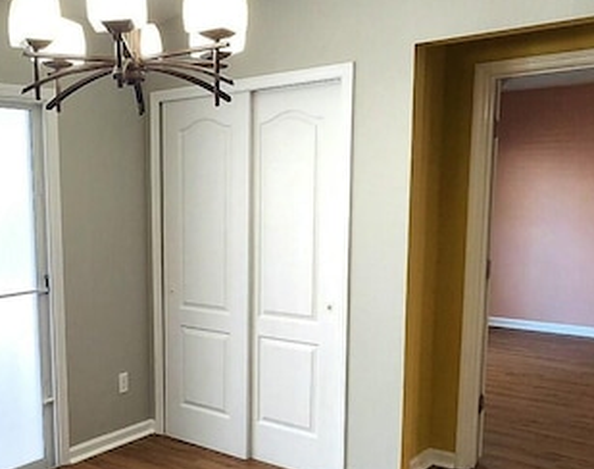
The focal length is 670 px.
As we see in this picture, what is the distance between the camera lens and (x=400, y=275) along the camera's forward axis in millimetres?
3300

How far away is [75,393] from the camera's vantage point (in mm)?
3764

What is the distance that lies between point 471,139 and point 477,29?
2.60 feet

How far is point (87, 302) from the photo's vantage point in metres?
3.82

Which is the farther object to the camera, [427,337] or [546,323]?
[546,323]

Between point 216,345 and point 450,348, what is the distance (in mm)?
1342

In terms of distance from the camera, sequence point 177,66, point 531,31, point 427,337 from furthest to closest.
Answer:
point 427,337
point 531,31
point 177,66

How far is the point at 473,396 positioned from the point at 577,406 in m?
1.64

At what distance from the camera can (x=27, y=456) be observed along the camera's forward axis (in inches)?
139

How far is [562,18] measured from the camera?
289cm

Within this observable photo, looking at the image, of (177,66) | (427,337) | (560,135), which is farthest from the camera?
(560,135)

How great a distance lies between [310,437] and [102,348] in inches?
52.8

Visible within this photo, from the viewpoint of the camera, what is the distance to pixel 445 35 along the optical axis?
314 centimetres

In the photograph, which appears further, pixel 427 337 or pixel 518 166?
pixel 518 166

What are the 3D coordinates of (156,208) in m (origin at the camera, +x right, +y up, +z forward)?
(-0.89, 0.16, 4.16)

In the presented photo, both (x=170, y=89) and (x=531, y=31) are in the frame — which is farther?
(x=170, y=89)

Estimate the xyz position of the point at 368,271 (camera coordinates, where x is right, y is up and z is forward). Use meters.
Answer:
(0.34, -0.19, 3.40)

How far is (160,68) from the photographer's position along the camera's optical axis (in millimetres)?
2006

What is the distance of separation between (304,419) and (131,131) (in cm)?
200

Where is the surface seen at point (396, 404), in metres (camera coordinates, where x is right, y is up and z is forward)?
(0.48, -0.84, 3.33)

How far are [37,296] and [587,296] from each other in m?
5.94

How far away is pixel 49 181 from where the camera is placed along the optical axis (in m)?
3.57

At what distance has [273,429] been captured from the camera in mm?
3853
